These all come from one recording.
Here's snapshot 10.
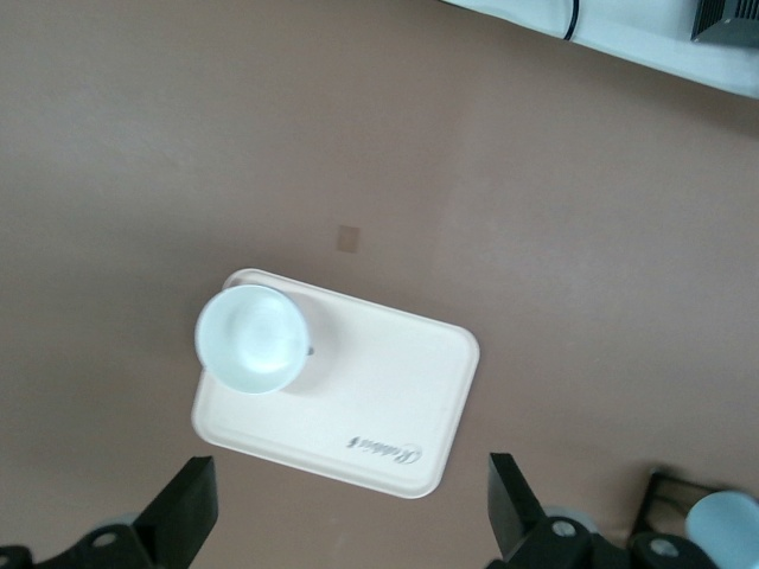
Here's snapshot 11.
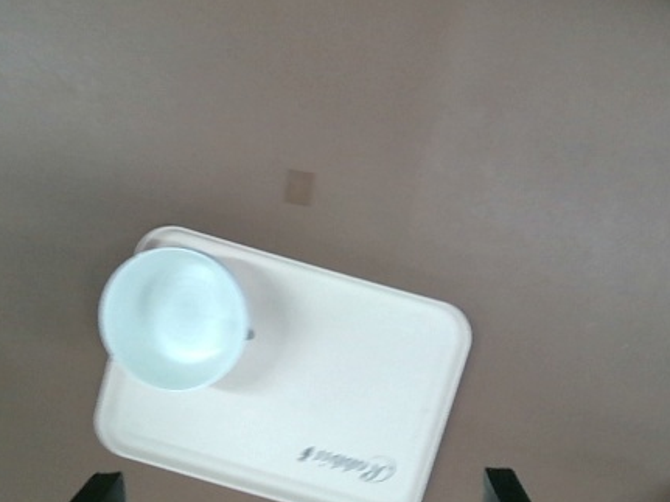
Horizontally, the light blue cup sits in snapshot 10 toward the left.
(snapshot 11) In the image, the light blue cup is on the left.
